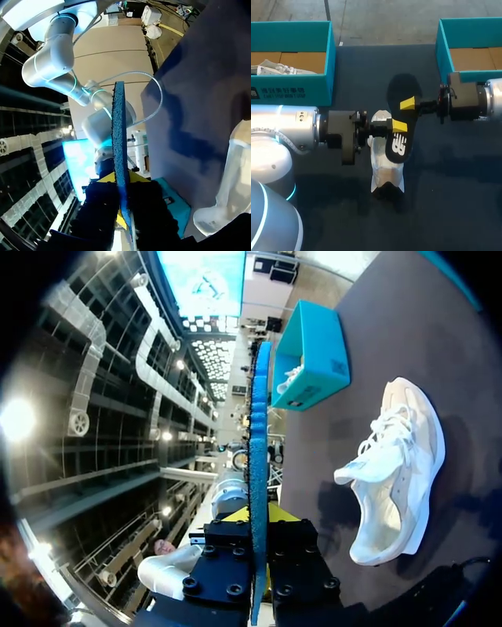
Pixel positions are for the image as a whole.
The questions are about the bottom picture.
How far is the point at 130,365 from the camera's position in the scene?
3.52 meters

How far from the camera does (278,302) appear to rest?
3919 mm

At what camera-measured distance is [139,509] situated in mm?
4455

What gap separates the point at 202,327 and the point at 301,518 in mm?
7480

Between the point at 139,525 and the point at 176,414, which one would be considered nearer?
the point at 139,525

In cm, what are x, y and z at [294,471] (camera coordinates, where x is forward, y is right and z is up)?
(75.8, 15.3, -13.1)

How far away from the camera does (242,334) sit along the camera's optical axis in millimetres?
5912

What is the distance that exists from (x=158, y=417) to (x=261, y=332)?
5.47 metres

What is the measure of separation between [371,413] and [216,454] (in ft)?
23.71

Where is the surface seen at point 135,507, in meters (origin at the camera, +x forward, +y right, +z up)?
(4.247, -4.464, -2.227)

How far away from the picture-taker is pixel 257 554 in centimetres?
6.7

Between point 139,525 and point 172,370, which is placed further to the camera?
point 172,370

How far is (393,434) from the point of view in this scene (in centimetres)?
15.7

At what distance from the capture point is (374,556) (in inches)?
5.28

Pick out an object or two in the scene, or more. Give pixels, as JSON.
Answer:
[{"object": "white mesh lace-up shoe", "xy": [393, 479]}, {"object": "thin blue strip", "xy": [259, 423]}]

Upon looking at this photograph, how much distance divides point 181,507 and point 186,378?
6.16 metres

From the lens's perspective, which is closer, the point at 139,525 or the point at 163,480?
the point at 139,525

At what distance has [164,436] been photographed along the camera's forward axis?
6.17 metres
